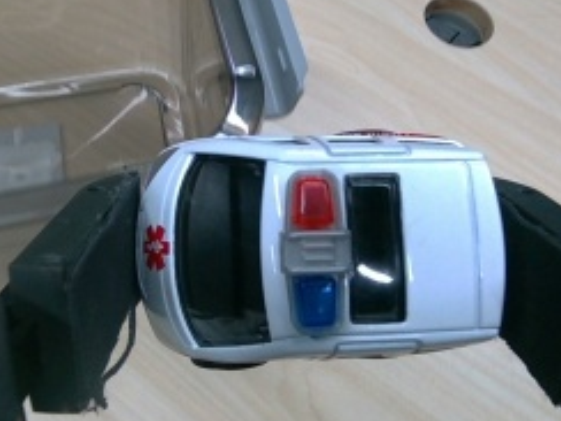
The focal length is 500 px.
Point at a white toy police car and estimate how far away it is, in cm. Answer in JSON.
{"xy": [323, 238], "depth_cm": 7.3}
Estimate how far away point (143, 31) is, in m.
0.332
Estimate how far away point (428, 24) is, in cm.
36.2
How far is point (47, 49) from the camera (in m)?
0.321
